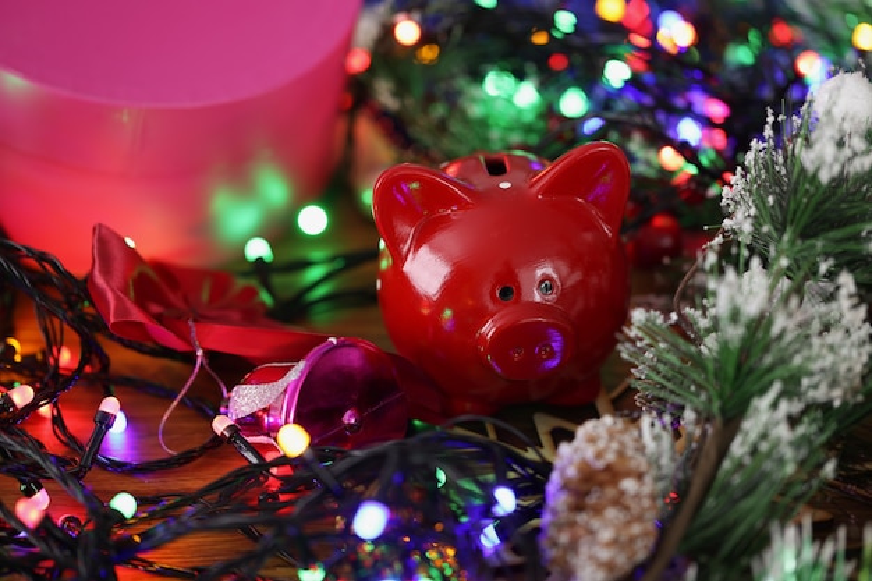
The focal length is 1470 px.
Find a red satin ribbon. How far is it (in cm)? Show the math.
Location: (185, 305)
Endpoints: (91, 269), (308, 350)
Apparent size = √((308 − 91)² + (350 − 269)²) = 232 px
Actual size ≈ 8.3 cm
Depth = focal length × actual size / apparent size = 1470 × 8.3 / 232 = 52.6 cm
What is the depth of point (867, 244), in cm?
42.8
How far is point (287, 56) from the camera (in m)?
0.579
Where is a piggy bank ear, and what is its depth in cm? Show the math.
Location: (589, 180)
Endpoints: (546, 167), (628, 191)
Apparent size = √((628 − 546)² + (191 − 167)²) = 85 px
Actual size ≈ 2.9 cm
Depth = focal length × actual size / apparent size = 1470 × 2.9 / 85 = 50.2 cm
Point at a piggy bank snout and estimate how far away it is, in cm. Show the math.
Location: (525, 342)
Endpoints: (478, 350), (573, 333)
Apparent size = √((573 − 478)² + (350 − 333)²) = 97 px
Actual size ≈ 3.1 cm
Depth = focal length × actual size / apparent size = 1470 × 3.1 / 97 = 47.0 cm
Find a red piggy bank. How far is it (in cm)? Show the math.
Location: (504, 273)
Endpoints: (474, 413), (532, 156)
Apparent size = √((532 − 474)² + (413 − 156)²) = 263 px
Actual size ≈ 8.8 cm
Depth = focal length × actual size / apparent size = 1470 × 8.8 / 263 = 49.2 cm
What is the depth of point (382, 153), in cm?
65.1
